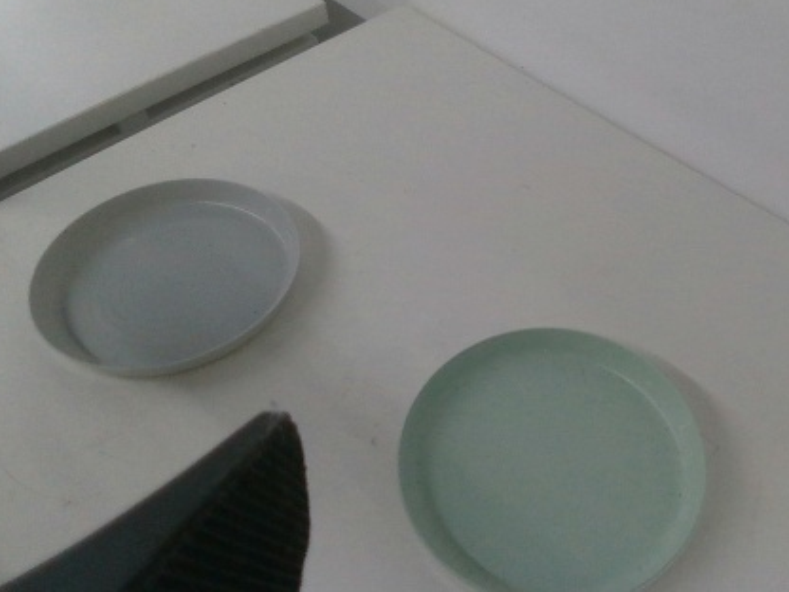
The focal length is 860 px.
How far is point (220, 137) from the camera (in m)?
0.741
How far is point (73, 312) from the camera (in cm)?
60.7
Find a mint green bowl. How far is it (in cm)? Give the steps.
Pixel: (550, 456)
Edge pixels: (399, 460), (704, 460)
Apparent size = 704 - 399 = 305 px
Real size ~ 18.7 cm
Distance = focal length * real size / apparent size = 860 * 18.7 / 305 = 52.7 cm
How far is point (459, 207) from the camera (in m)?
0.692
